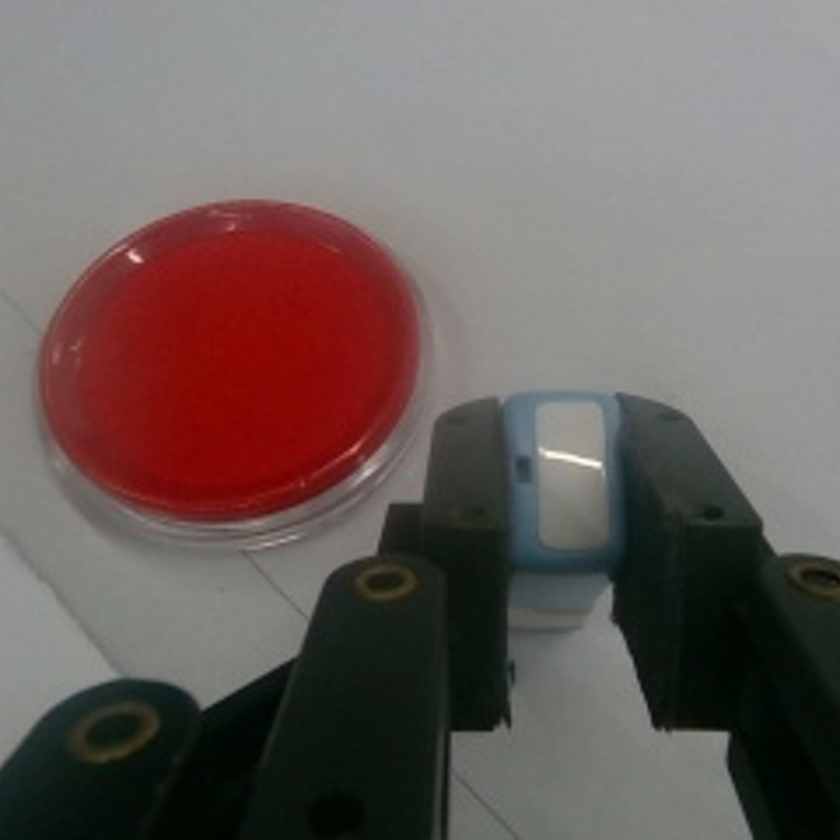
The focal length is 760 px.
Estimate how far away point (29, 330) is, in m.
0.171
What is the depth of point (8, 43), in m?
0.215
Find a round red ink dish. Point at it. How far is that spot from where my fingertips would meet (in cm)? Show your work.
Where the fingertips would meet: pixel (548, 463), depth ≈ 11.2 cm
Round red ink dish: pixel (229, 369), depth ≈ 15.3 cm
Forward = object depth - fingertip depth = 15.3 - 11.2 = 4.1 cm
Right of the fingertips ≈ -6.1 cm
Down from the fingertips ≈ -1.7 cm
Total distance = √(forward² + right² + down²) = √(4.1² + (-6.1)² + (-1.7)²) = 7.5 cm
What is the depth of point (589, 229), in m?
0.191
